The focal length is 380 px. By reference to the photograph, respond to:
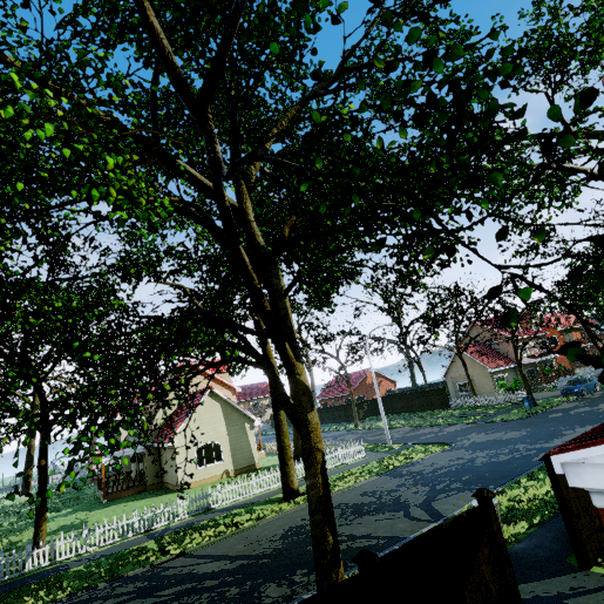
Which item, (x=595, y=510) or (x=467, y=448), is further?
(x=467, y=448)

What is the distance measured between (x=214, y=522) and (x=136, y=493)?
50.6 ft

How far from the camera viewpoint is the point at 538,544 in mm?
9107

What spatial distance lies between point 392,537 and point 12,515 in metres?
31.7

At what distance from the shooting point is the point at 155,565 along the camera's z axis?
13.5m

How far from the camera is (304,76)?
13913 mm

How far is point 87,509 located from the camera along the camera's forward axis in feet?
85.9

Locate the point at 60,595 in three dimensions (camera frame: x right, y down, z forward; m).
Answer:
(-7.96, 9.67, 12.52)

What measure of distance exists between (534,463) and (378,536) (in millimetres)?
8680

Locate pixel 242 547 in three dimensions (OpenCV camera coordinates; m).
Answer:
(-2.14, 8.79, 13.50)

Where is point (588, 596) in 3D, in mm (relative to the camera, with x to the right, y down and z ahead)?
(5251, 5407, 6835)

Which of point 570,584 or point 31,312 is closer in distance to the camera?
point 570,584

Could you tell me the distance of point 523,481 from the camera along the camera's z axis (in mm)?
13810

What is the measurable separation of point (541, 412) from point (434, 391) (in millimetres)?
14908

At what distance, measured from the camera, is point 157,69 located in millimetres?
8526

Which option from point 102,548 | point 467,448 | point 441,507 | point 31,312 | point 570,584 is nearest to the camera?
point 570,584

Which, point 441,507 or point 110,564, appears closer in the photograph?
point 441,507

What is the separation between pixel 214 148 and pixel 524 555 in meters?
11.0

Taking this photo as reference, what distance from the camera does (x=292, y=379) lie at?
9614mm

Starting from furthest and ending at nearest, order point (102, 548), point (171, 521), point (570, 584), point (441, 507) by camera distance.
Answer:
1. point (171, 521)
2. point (102, 548)
3. point (441, 507)
4. point (570, 584)

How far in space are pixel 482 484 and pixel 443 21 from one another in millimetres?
17394

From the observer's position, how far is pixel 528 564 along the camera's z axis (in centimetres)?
835

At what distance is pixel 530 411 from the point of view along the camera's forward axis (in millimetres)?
29423
